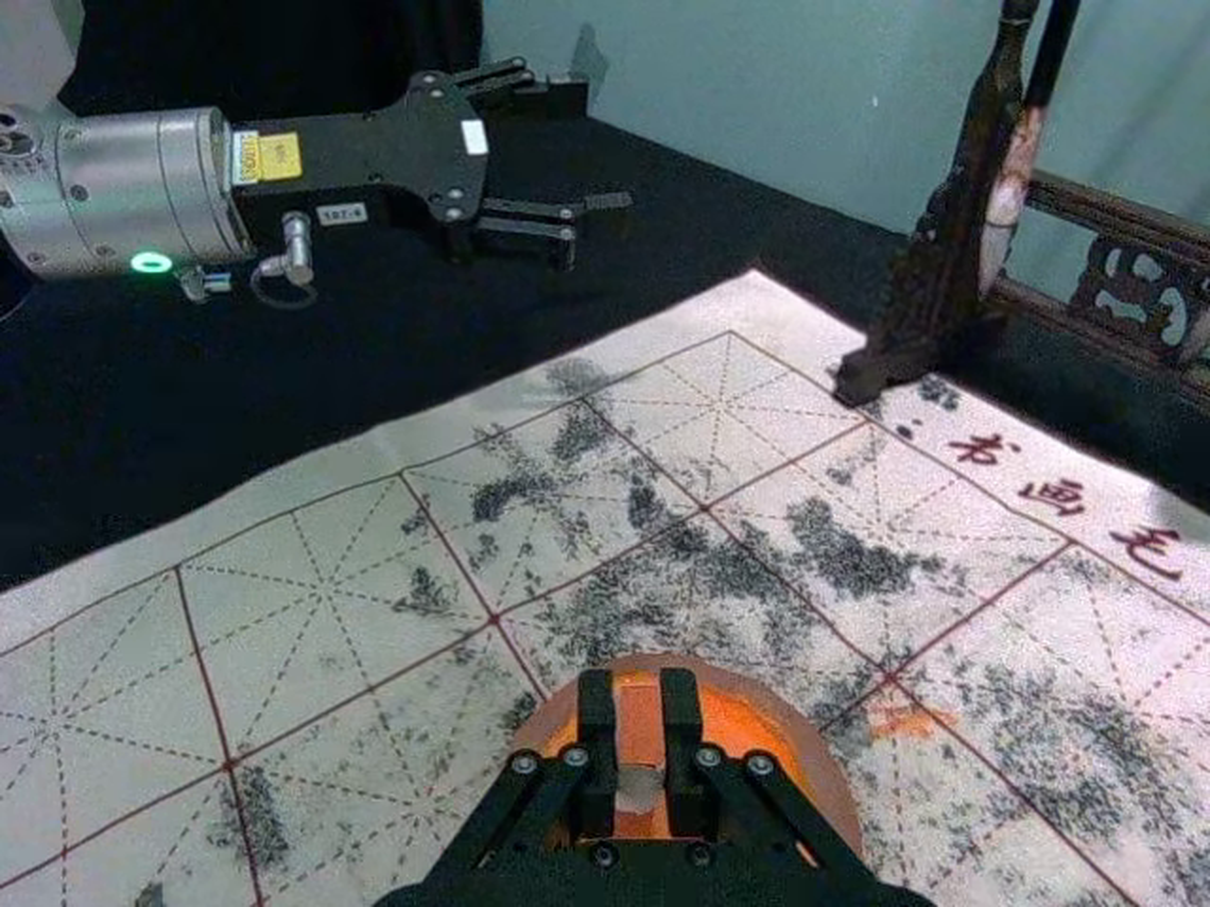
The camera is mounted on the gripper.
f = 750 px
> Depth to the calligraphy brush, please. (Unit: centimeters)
28.0 centimeters.
